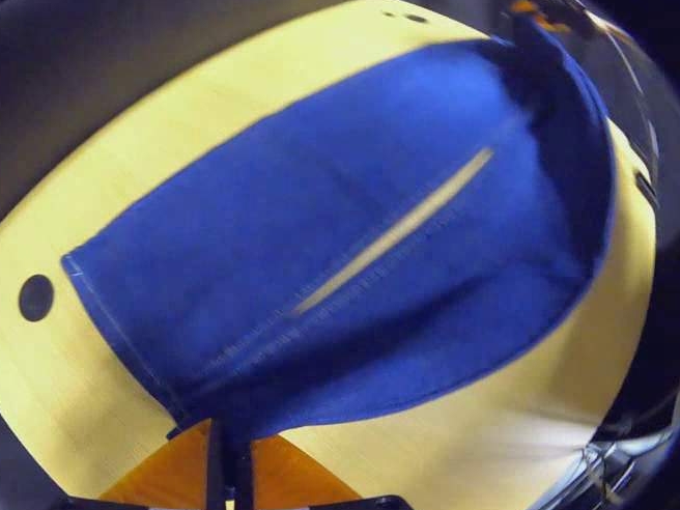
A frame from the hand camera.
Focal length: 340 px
- For my depth test, please say which of point (65,475) and point (33,201) is the farther object. Tell me briefly.
- The farther one is point (33,201).
- For my depth test, please say which of point (109,217) and the wooden table @ (67,393) is the farther object. Tell me briefly.
- The farther one is point (109,217).
- What's the distance from my viewpoint to point (235,315) (cm)? Tell me briefly.
- 26.5 cm or so.
- How far into the scene is point (48,196), counting from the camera (cm)? Tell me briefly.
- Roughly 27.4 cm from the viewpoint.
- the depth at point (20,265) (cm)? Tell me briefly.
- It's roughly 24.2 cm from the lens.
- distance camera point (138,294)
I need it in cm. Tell me briefly.
- Roughly 26.3 cm.
- Compute the norm of the vector from point (48,196) to point (138,294). I need it in cm. Tell me briefly.
- I get 20.0 cm.
